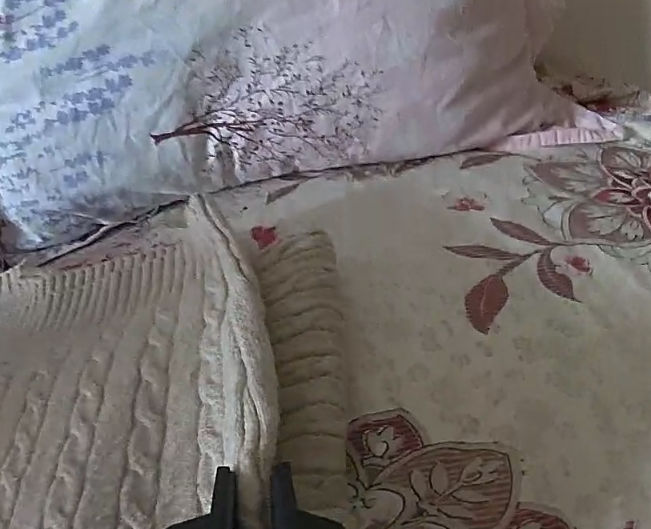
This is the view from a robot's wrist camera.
(1) Does the surface at (541, 16) appear deeper in the image than the surface at (223, 65)?
Solution: Yes
(2) What's the camera depth reading for the surface at (150, 115)? No need to be exact. Write numbers in words.
Solution: Twenty-eight centimetres
(3) So is the surface at (76, 68) further from the camera than 10 centimetres, would you say?
Solution: Yes
